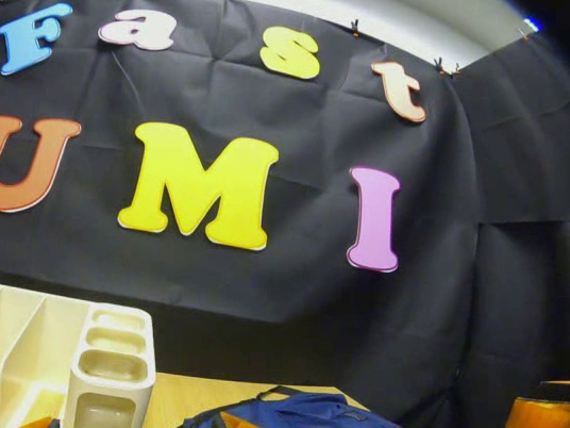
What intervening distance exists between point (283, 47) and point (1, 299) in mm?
1052

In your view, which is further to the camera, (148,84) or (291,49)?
(291,49)

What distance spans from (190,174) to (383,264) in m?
0.517

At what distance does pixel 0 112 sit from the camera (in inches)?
23.58

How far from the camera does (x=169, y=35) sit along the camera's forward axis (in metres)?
0.845

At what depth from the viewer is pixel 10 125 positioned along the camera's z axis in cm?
60.3

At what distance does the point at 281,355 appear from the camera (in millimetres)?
741

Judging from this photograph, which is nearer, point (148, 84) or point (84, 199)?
point (84, 199)

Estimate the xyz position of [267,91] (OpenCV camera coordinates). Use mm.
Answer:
(-17, -382, 885)

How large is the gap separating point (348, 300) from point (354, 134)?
0.490m

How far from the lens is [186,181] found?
0.750m

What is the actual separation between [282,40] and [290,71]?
15.5 centimetres

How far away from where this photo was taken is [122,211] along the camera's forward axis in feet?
2.228

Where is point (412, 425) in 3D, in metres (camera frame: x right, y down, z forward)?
(0.383, 0.526, 0.649)

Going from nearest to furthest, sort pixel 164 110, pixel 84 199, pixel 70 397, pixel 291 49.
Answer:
1. pixel 70 397
2. pixel 84 199
3. pixel 164 110
4. pixel 291 49

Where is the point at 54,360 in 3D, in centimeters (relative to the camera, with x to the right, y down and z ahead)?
(-35.0, 26.0, 38.8)

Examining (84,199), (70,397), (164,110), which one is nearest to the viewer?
(70,397)

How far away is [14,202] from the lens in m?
0.573

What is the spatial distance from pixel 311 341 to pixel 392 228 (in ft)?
1.225

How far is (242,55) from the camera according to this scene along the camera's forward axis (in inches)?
35.21

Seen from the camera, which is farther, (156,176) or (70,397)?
(156,176)

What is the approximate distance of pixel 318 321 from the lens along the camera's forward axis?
77.1 centimetres

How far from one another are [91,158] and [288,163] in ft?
1.550
